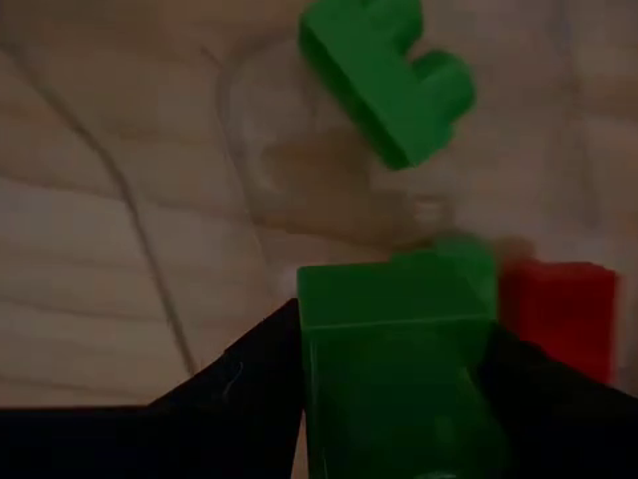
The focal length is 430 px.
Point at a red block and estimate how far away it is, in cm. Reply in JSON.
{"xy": [557, 294], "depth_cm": 15.3}
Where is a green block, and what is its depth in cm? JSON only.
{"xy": [398, 325], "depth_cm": 7.5}
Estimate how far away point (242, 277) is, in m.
0.193
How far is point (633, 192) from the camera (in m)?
0.187
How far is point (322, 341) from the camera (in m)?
0.075
